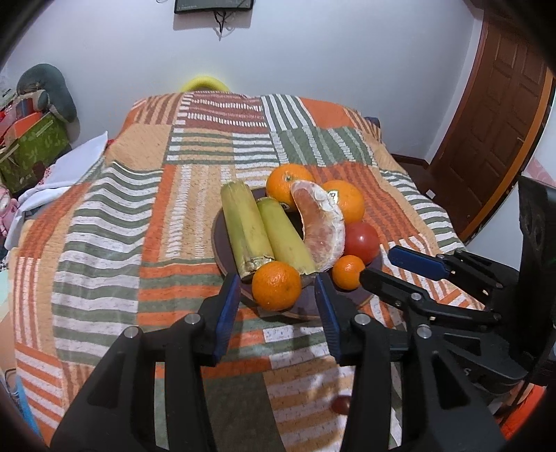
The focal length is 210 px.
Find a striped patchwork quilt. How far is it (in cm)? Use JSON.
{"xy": [120, 253], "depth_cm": 18.5}
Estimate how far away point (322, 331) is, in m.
0.178
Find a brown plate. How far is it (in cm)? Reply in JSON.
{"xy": [305, 309], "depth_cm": 16.7}
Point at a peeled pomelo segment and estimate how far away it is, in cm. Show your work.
Position in the image: (321, 215)
Endpoints: (303, 227), (343, 217)
Span in pixels = √((343 − 303)² + (227 − 217)²) = 41 px
Actual span ≈ 4.4 cm
Depth = focal length × actual span ÷ span in pixels = 210 × 4.4 ÷ 41 = 22.5 cm
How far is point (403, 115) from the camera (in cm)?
137.1
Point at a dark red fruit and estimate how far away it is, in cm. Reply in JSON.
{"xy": [361, 237], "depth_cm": 21.0}
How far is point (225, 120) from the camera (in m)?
0.409
